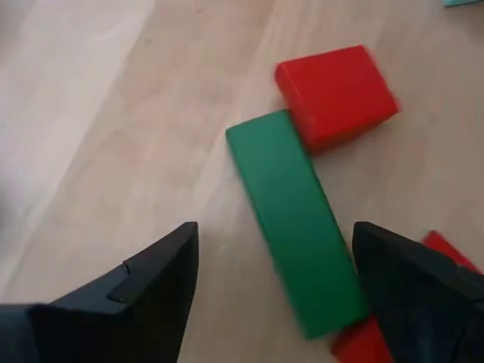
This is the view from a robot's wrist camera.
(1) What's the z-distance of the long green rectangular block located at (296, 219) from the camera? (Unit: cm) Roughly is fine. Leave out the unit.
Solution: 11
